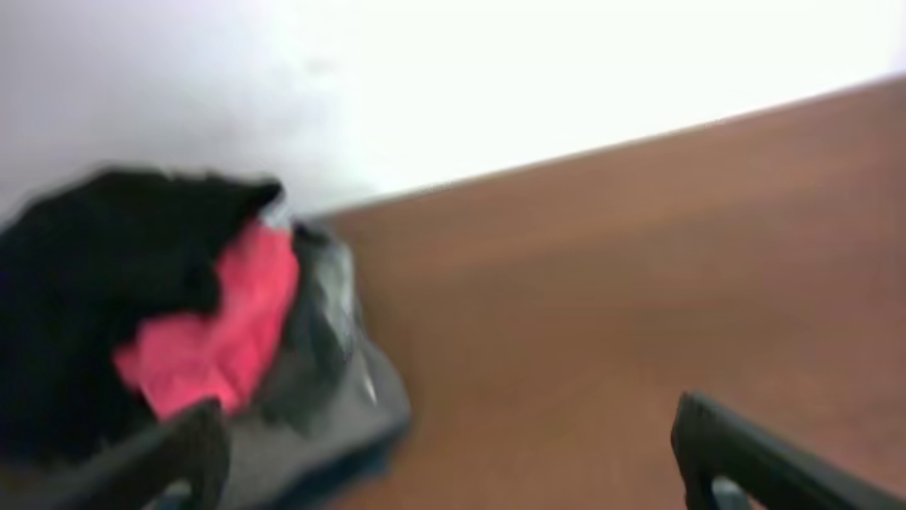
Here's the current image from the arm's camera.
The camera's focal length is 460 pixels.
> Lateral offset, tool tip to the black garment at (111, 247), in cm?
22.2 centimetres to the left.
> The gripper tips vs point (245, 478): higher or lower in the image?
Higher.
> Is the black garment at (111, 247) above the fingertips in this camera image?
Yes.
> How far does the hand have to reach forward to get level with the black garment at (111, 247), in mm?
196 millimetres.
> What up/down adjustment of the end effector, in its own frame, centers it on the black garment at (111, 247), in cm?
5.2 centimetres down.
